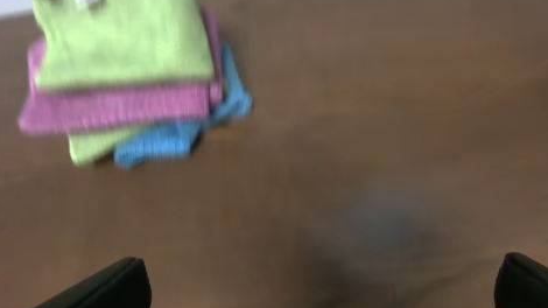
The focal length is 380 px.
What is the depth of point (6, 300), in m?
0.30
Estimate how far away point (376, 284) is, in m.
0.28
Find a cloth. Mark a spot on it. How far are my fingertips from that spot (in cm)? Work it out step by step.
Where the fingertips would meet: pixel (311, 273), depth ≈ 9.5 cm
Cloth: pixel (124, 41), depth ≈ 31.7 cm
Ahead = object depth - fingertip depth = 31.7 - 9.5 = 22.2 cm
Right of the fingertips ≈ -16.0 cm
Down from the fingertips ≈ -11.6 cm
Straight-line distance = sqrt(ahead^2 + right^2 + down^2) = sqrt(22.2^2 + (-16.0)^2 + (-11.6)^2) = 29.7 cm
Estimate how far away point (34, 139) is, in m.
0.42
